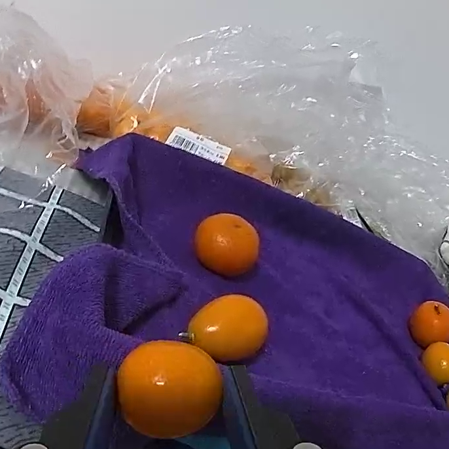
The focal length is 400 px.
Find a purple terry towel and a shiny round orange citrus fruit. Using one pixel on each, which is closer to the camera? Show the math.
Purple terry towel: at (340, 291), depth ≈ 30.4 cm
Shiny round orange citrus fruit: at (169, 383), depth ≈ 10.9 cm
Depths: 10.9 < 30.4
Answer: shiny round orange citrus fruit
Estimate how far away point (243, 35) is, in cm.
35.0
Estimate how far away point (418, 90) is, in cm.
41.9
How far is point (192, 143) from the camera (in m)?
0.36
